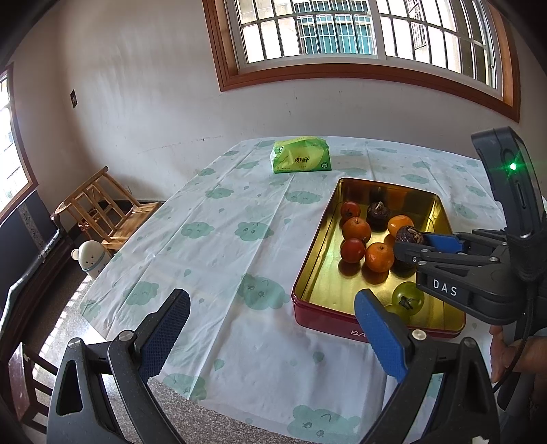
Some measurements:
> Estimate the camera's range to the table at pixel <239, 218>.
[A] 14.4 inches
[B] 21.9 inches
A
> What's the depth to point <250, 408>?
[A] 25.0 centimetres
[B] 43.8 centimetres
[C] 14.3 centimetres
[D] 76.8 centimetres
C
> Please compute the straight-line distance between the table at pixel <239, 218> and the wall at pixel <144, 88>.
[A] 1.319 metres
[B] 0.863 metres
A
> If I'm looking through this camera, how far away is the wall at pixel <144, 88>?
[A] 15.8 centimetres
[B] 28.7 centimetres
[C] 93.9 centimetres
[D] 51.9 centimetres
C
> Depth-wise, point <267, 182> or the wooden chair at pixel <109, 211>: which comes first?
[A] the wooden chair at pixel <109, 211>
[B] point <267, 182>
B
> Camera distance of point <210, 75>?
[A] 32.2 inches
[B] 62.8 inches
A
